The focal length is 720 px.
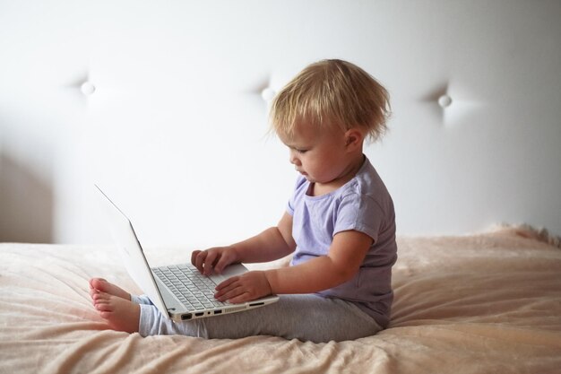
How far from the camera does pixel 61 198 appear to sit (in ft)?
6.46

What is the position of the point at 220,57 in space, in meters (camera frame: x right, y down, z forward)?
(-0.16, -0.35, 1.94)

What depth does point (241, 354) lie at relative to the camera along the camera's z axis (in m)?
1.14

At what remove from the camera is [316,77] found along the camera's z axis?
133 cm

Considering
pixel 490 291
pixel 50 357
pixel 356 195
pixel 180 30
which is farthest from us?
pixel 180 30

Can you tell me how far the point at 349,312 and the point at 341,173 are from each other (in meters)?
0.26

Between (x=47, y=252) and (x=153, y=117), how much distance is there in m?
0.48

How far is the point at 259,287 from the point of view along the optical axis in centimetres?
124

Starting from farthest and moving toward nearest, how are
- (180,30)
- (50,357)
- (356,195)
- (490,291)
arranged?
(180,30)
(490,291)
(356,195)
(50,357)

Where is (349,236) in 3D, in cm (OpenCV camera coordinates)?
(12, 9, 126)

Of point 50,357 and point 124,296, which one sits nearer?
point 50,357

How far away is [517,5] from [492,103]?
0.27 m

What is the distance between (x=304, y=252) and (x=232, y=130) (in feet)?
2.11

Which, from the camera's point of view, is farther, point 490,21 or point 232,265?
point 490,21

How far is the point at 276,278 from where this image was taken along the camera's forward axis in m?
1.26

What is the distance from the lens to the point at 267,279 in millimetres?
1263

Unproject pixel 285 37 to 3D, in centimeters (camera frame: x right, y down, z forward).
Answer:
(1, -40, 194)

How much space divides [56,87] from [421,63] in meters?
0.98

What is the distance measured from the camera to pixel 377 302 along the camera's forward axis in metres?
1.35

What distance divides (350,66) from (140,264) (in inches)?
20.9

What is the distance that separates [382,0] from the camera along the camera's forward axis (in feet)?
6.36

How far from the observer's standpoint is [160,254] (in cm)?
173

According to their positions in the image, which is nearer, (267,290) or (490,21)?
(267,290)
